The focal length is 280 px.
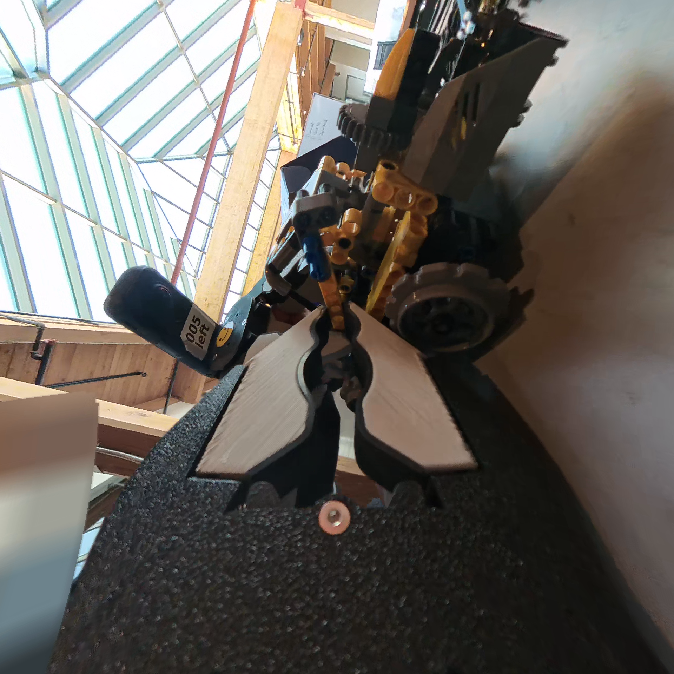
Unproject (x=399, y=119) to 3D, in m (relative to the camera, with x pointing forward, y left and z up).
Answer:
(0.100, -0.022, 0.077)

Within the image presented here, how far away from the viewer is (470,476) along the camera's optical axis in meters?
0.06

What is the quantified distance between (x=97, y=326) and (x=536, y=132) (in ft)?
14.32

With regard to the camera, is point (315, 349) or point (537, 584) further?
point (315, 349)

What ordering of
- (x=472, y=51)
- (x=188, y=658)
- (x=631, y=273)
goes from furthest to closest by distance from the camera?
(x=472, y=51), (x=631, y=273), (x=188, y=658)

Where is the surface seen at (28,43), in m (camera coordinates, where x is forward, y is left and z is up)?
(3.801, 4.150, 3.947)

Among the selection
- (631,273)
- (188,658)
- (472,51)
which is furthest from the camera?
(472,51)

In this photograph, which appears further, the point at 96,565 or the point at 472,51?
the point at 472,51

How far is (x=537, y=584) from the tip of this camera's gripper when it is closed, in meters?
0.12

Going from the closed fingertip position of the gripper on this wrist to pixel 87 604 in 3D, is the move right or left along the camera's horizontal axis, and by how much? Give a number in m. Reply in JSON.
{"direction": "left", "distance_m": 0.039}

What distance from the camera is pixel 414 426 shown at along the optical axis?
0.07 meters

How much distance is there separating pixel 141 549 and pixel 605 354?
3.90 inches

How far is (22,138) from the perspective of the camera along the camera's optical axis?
399.0cm

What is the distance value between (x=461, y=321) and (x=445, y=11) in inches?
24.22

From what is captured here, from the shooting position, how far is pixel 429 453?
6.7 cm

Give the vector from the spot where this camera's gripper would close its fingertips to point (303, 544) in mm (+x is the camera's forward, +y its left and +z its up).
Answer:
(-105, 5, -49)

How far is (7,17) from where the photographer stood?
3.53m

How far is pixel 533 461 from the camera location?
2.59 inches

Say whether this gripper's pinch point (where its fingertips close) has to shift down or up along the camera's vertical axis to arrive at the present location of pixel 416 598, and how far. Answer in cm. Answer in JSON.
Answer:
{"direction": "down", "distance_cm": 5.3}

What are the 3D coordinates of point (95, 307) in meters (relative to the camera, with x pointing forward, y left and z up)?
(4.520, 3.857, 0.474)

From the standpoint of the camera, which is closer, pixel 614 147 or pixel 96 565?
pixel 96 565

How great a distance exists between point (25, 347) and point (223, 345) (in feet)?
12.66

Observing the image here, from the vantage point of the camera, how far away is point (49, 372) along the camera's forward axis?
9.961 ft

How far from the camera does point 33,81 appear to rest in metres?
4.06

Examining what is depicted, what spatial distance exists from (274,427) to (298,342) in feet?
0.13

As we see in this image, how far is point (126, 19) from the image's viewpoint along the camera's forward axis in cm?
452.9

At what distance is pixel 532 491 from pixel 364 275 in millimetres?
103
